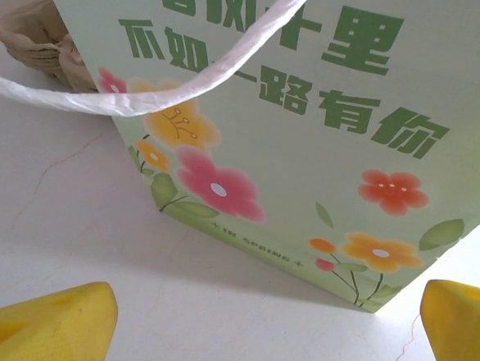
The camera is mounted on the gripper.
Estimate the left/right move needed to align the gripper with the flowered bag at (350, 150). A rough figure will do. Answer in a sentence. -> The side-to-side move that centers the gripper on the flowered bag is 32 millimeters to the right.
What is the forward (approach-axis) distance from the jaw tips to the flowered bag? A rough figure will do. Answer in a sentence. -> Ignoring sideways offset, the flowered bag is ahead of the fingertips along the tool axis by 47 millimeters.
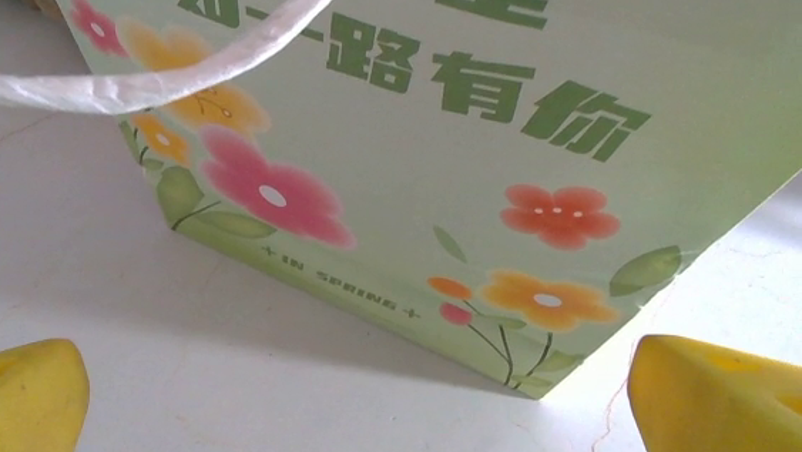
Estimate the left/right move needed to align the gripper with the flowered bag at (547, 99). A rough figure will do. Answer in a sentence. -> The side-to-side move that centers the gripper on the flowered bag is 40 millimeters to the right.
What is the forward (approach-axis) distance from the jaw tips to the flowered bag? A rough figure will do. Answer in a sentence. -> Ignoring sideways offset, the flowered bag is ahead of the fingertips along the tool axis by 42 millimeters.
